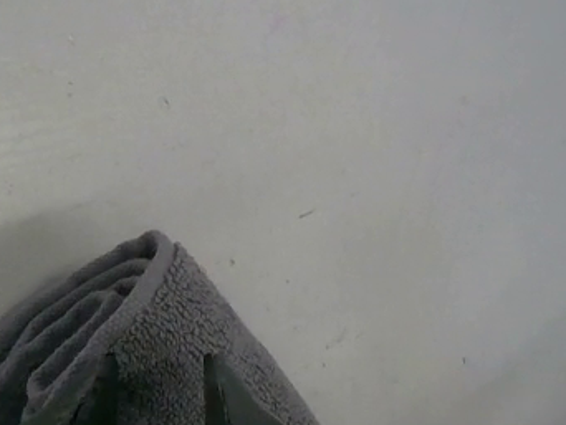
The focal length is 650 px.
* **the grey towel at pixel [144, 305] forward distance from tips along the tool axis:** 0.012 metres
